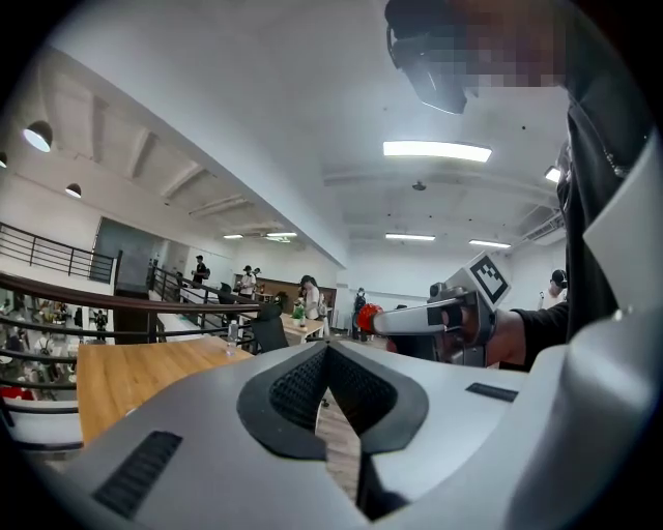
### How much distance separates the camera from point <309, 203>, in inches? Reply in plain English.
Point <309, 203> sits 91.5 in from the camera.

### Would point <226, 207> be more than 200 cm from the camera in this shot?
Yes

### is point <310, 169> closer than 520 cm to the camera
Yes

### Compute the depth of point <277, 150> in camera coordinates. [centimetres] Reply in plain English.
The distance from the camera to point <277, 150> is 151.8 cm.

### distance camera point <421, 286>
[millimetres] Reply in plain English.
In this image, the depth of point <421, 286> is roughly 4014 mm.

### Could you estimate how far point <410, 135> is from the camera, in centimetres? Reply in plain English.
Point <410, 135> is at a depth of 161.4 cm.

